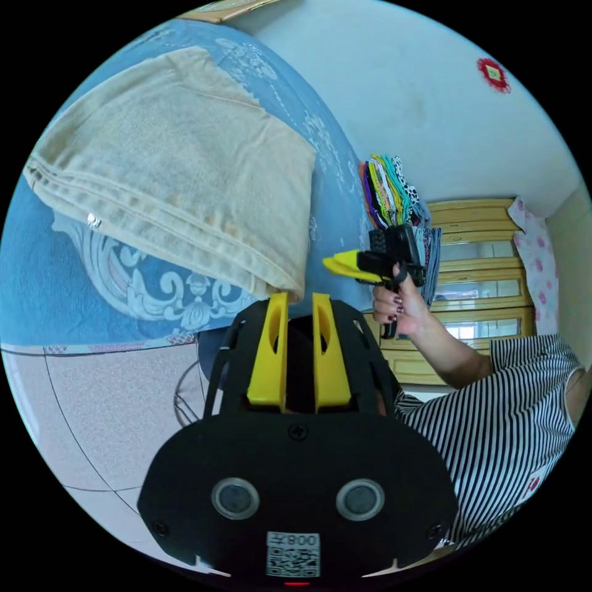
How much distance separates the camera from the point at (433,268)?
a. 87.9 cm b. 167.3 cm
a.
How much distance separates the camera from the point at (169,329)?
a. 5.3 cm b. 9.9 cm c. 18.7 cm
c.
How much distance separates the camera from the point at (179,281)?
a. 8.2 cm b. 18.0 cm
b.
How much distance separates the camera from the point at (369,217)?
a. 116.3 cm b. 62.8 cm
a.
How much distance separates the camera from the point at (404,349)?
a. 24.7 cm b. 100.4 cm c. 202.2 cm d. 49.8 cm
c.
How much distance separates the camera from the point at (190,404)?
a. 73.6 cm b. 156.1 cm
a.
